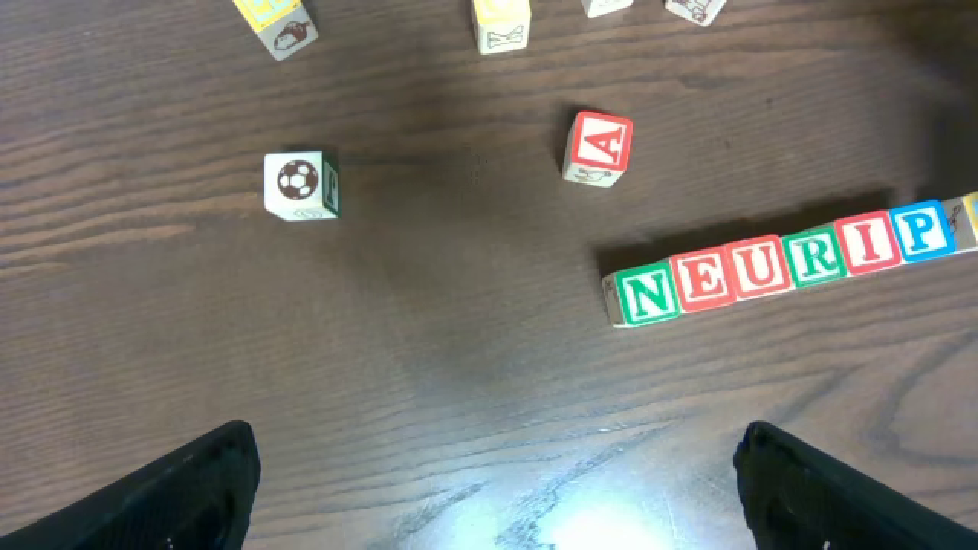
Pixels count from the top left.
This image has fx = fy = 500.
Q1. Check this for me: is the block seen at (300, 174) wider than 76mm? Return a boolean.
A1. false

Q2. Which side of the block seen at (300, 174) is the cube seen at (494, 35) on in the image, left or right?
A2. right

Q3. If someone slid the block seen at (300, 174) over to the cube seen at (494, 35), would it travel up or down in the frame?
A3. up

